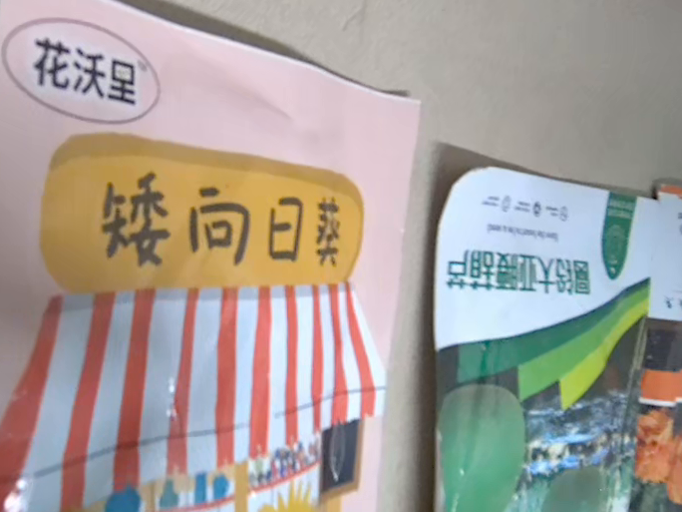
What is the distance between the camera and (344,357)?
0.511 feet

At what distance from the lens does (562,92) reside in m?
0.222

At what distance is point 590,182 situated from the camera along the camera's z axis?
0.785 ft

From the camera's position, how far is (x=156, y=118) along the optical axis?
4.22 inches

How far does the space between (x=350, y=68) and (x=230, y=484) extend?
0.087 m

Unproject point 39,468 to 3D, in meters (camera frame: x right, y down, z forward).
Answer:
(-0.044, 0.030, 0.093)

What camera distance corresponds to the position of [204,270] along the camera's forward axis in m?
0.117

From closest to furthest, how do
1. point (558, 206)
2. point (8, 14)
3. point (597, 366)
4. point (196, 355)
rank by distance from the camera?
point (8, 14) < point (196, 355) < point (558, 206) < point (597, 366)

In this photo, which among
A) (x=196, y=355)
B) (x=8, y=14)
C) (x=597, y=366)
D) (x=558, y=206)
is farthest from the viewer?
(x=597, y=366)

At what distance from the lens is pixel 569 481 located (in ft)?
0.780

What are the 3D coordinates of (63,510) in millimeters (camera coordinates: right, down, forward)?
(-41, 36, 96)

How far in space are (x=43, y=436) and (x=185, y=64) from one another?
0.205 ft

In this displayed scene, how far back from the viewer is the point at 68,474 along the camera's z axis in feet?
0.317

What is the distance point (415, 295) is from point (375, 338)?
0.019 m

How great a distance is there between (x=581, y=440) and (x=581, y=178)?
0.076m

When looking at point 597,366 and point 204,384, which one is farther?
point 597,366

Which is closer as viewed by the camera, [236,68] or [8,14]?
[8,14]

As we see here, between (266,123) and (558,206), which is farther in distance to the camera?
(558,206)

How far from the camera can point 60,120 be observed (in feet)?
0.308

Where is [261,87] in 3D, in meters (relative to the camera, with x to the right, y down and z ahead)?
(-0.016, -0.031, 0.130)

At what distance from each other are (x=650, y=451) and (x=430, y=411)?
0.401 ft

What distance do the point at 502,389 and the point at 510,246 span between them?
0.037 meters

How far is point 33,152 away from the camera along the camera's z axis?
9.1 centimetres
